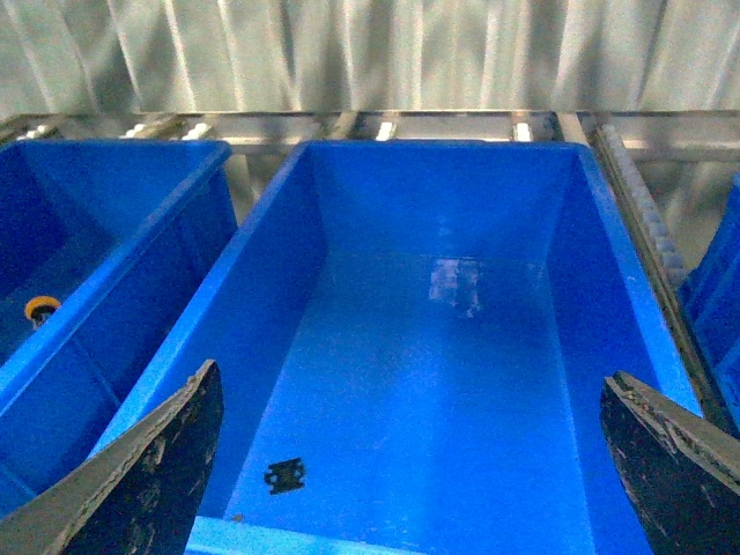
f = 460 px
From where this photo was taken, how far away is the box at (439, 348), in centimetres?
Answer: I'd estimate 55.0 centimetres.
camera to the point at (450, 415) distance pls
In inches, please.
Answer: 18.7 inches.
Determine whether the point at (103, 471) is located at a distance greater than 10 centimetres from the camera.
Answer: no
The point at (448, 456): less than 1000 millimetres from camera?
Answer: yes
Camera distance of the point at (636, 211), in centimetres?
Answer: Depth: 65.1 centimetres.
